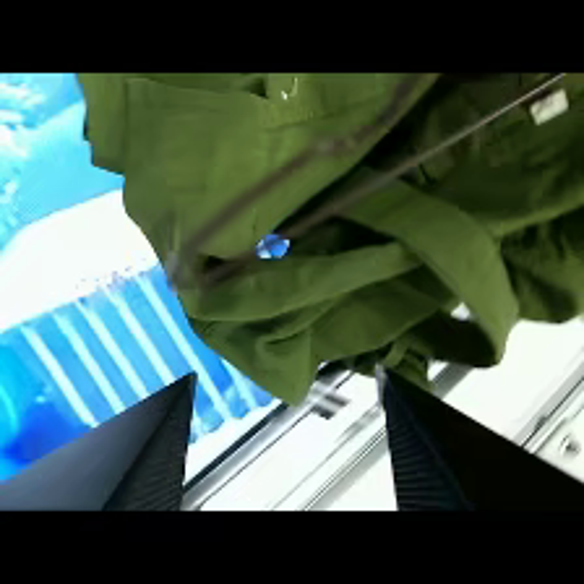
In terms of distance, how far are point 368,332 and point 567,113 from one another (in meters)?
0.147

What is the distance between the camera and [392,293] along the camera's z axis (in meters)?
0.327

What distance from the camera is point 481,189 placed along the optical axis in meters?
0.309

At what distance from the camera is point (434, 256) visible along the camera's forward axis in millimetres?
285

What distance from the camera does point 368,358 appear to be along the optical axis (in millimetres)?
365

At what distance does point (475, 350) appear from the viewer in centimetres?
32.9

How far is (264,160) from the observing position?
0.288m

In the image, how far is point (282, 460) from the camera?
390mm

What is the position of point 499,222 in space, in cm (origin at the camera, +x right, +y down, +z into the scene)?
(10.7, -3.8, 29.6)

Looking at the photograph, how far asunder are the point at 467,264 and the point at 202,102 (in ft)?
0.471

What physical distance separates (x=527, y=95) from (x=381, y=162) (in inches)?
3.01

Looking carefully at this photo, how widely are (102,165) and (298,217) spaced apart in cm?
10.3

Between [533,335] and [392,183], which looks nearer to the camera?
[392,183]

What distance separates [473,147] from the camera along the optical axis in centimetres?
31.3

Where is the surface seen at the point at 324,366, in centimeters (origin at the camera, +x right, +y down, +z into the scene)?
(3.4, 4.2, 40.7)

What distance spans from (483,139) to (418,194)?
0.151ft

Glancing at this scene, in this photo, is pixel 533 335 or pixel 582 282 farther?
pixel 533 335

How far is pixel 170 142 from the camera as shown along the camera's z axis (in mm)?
290

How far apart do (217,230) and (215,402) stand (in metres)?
0.125

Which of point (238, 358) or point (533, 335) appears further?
point (533, 335)

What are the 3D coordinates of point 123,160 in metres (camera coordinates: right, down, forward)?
(-0.073, -0.070, 0.309)
